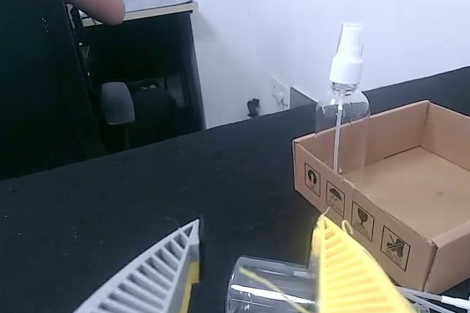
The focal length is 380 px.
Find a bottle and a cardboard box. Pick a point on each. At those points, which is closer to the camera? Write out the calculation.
Bottle: at (342, 109), depth ≈ 31.0 cm
Cardboard box: at (435, 207), depth ≈ 34.2 cm
Comparison: 31.0 < 34.2
Answer: bottle
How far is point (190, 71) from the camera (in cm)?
167.2
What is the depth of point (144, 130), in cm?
110.3
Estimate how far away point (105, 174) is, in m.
0.441
